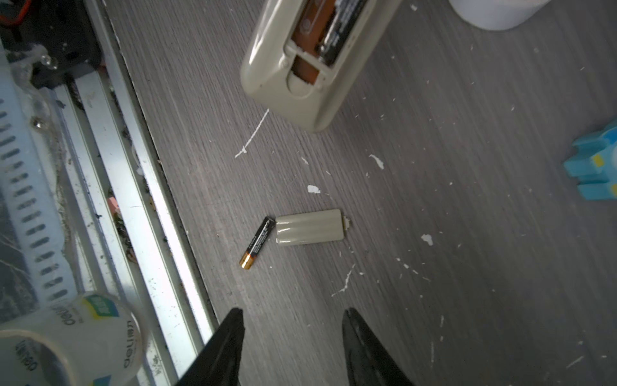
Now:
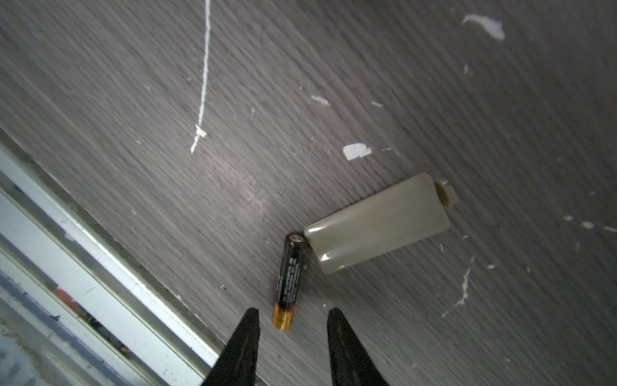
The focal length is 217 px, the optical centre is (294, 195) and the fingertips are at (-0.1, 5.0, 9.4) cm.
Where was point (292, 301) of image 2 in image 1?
[256, 252]
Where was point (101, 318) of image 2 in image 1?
[129, 227]
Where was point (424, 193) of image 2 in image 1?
[336, 218]
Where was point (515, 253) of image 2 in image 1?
[373, 269]
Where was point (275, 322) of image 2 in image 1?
[241, 262]
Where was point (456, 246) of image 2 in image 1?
[347, 255]
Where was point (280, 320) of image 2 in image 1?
[244, 260]
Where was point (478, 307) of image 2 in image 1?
[351, 296]
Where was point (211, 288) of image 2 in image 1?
[210, 233]
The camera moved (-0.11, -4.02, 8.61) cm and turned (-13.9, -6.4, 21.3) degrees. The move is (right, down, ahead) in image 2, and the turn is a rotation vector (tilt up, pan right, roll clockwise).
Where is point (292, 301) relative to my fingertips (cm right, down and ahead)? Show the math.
Same point in image 1: (256, 252)
Lens distortion: small
Corrected for the turn = (256, 252) rotated by (13.9, 6.4, -21.3) degrees = (294, 204)
Parallax in y = 204 - 301 = -97 px
Pixels from centre = 204 - 195 = 9 px
Depth = (focal length · move down - pixels from centre · move ahead) / parallax = (217 · (-4.02) - 9 · 8.61) / (-97) = (-872.34 - 77.49) / (-97) = -949.83 / (-97) = 9.8 cm
Right of the camera ≈ -0.1 cm
Down from the camera ≈ 4.5 cm
From the fingertips = (right, down, depth) - fingertips = (-0.1, 4.5, 9.8) - (-0.1, 5.0, 9.4) = (0.0, -0.5, 0.4) cm
Between the fingers? maybe
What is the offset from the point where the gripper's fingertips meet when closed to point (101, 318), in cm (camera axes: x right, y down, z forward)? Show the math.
Same point in image 1: (129, 227)
Lens distortion: small
Corrected for the turn = (129, 227) rotated by (13.9, 6.4, -21.3) degrees = (180, 223)
Parallax in y = 223 - 318 = -95 px
Pixels from centre = 223 - 195 = 28 px
Depth = (focal length · move down - pixels from centre · move ahead) / parallax = (217 · (-4.02) - 28 · 8.61) / (-95) = (-872.34 - 241.08) / (-95) = -1113.42 / (-95) = 11.7 cm
Right of the camera ≈ -10.5 cm
Down from the camera ≈ 6.3 cm
From the fingertips = (right, down, depth) - fingertips = (-10.5, 6.3, 11.7) - (-0.1, 5.0, 9.4) = (-10.4, 1.3, 2.3) cm
Between the fingers? no
